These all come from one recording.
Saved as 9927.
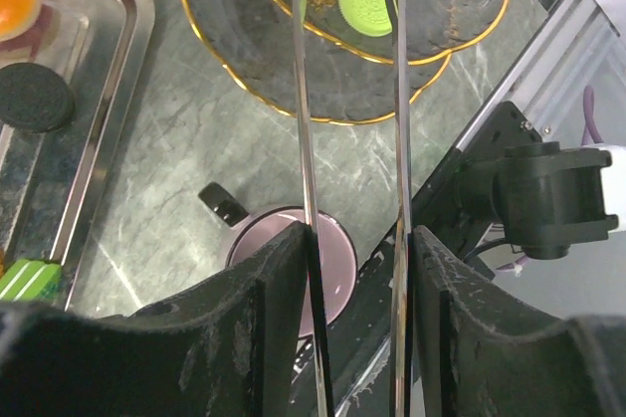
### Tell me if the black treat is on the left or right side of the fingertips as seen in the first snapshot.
left

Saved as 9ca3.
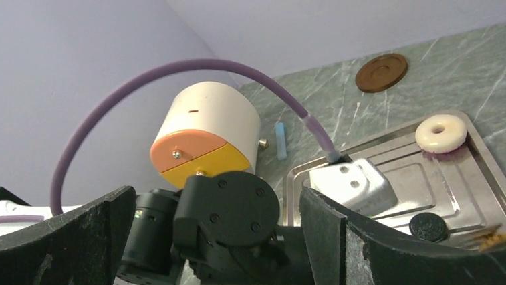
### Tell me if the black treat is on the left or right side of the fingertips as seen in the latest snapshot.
right

